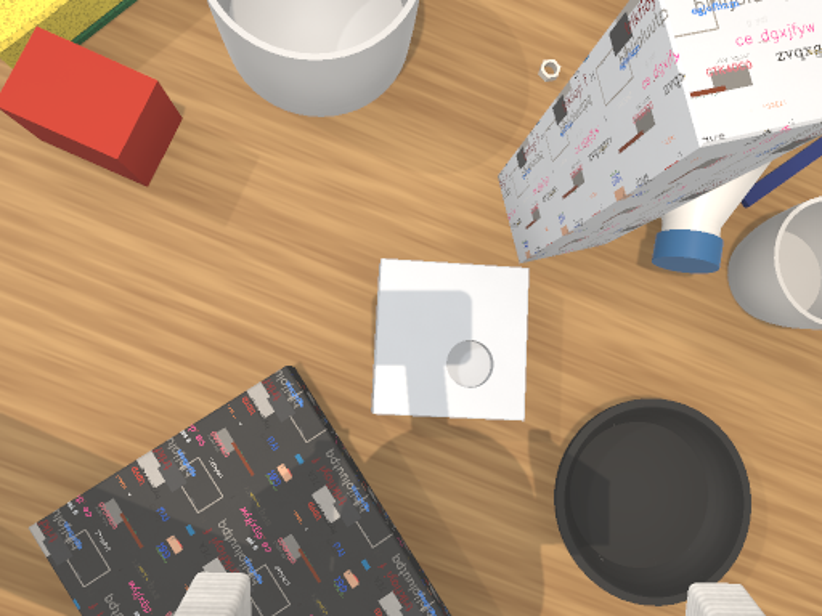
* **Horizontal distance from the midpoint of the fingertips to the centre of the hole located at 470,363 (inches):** 2 inches
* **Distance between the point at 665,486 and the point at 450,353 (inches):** 5 inches
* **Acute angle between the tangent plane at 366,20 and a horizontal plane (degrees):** 0°
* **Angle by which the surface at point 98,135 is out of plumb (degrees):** 90°
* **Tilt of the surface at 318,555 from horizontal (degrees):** 0°
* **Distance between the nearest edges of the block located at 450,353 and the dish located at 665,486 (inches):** 1 inch
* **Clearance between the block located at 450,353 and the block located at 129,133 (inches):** 5 inches
